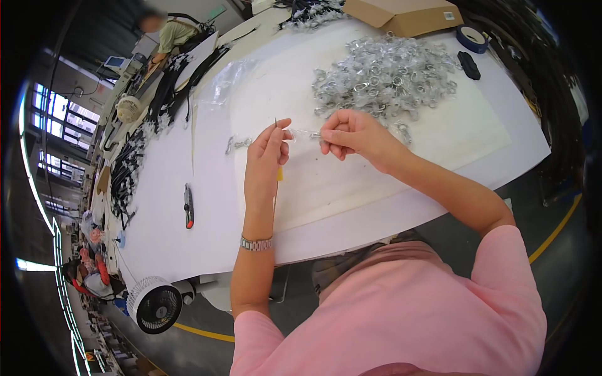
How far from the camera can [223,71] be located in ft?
2.04

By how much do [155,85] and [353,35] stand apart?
1.34m

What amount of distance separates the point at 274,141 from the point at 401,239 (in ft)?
1.36

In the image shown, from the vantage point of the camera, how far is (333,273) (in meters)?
0.47

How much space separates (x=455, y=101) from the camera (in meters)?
0.32

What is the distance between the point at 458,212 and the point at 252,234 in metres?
0.37

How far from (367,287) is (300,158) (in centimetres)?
30.3

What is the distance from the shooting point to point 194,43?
1041mm

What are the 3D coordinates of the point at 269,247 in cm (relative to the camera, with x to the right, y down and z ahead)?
(-6.8, 11.2, 35.4)

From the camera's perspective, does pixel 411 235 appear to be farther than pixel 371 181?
Yes

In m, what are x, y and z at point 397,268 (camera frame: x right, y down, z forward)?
(0.177, 0.154, 0.317)

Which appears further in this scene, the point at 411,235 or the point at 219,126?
the point at 219,126

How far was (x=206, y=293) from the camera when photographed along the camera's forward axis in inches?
31.16

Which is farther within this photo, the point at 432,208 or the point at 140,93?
the point at 140,93

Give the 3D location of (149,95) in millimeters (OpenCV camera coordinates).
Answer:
(-1182, -707, 967)

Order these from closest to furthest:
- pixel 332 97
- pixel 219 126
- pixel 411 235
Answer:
pixel 332 97
pixel 411 235
pixel 219 126

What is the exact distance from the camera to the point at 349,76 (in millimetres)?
362

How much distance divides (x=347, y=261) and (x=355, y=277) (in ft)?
0.39

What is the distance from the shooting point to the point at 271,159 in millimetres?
328

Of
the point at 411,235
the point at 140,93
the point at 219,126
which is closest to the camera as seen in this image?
the point at 411,235

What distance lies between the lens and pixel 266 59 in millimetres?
564

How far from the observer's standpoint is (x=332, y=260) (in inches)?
19.78

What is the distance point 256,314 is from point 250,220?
0.19 metres
